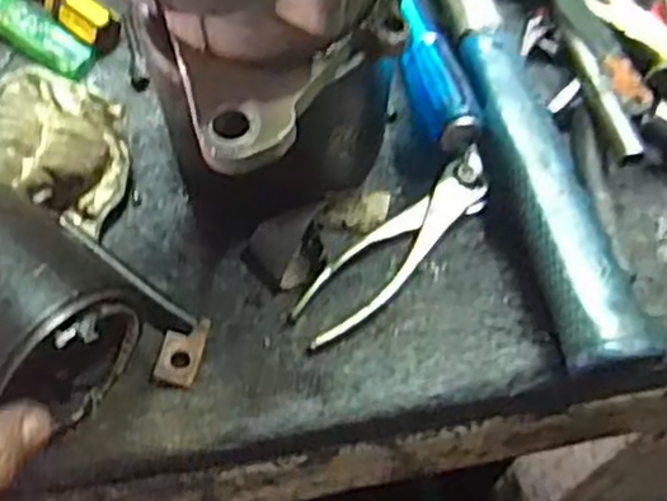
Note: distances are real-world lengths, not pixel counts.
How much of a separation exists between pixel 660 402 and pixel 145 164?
28.0cm

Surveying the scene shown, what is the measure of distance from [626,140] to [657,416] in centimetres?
14.6

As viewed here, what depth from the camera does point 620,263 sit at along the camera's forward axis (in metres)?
0.38

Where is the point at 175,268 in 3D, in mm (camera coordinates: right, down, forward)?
(-78, 9, 401)

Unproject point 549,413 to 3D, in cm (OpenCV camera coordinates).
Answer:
(10.0, 7.5, 40.3)

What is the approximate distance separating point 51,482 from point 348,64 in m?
0.22

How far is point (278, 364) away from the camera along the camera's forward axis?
0.38 metres

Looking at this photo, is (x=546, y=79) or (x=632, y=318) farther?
(x=546, y=79)

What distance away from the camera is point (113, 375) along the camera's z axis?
1.194 ft

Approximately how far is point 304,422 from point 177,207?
0.416 feet

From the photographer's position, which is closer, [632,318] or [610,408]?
[632,318]

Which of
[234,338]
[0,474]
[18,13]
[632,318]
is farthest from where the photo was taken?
[18,13]

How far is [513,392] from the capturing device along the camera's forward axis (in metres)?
0.38

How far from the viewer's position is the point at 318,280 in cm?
39.0

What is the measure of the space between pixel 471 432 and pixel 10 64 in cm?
31.3

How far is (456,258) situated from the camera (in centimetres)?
40.4

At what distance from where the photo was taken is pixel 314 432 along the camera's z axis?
0.37m

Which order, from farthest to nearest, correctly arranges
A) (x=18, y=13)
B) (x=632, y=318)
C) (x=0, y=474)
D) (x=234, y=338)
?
(x=18, y=13), (x=234, y=338), (x=632, y=318), (x=0, y=474)

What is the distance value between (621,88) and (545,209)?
8.3cm

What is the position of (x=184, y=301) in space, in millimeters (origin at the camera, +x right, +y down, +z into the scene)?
(-72, 25, 394)

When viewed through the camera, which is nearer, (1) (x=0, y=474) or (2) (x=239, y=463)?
(1) (x=0, y=474)

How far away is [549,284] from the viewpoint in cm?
36.3

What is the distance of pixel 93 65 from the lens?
440 mm
